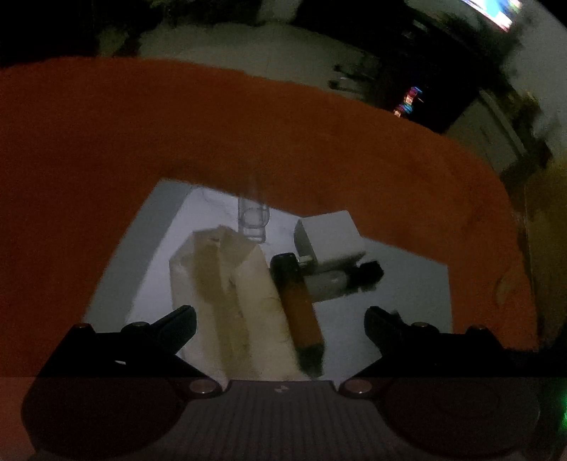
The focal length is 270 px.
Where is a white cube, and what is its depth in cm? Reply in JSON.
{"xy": [329, 237], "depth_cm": 26.7}
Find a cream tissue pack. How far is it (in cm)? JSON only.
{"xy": [226, 294], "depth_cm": 20.8}
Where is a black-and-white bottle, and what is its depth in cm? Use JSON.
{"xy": [343, 279], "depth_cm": 26.5}
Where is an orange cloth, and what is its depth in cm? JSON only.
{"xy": [177, 124], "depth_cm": 34.2}
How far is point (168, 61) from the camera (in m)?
0.420
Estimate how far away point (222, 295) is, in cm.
20.8
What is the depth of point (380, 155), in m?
0.425
